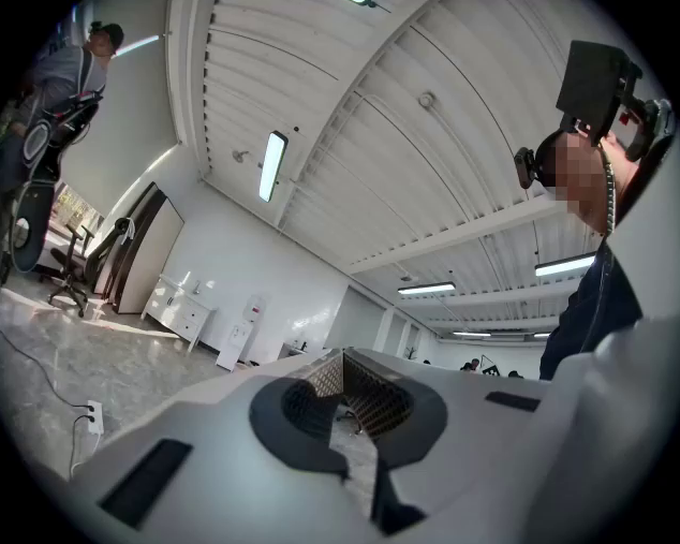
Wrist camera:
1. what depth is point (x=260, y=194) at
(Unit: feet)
Point (x=260, y=194) sits about 7.3 ft away.
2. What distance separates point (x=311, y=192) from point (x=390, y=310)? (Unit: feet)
Best guess: 13.3 ft.
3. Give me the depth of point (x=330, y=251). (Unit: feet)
Roughly 12.5 ft.
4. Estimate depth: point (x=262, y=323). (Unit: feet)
9.9 ft, roughly.
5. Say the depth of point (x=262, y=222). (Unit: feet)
10.9 ft from the camera.
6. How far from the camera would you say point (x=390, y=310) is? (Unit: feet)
Roughly 16.0 ft from the viewpoint.
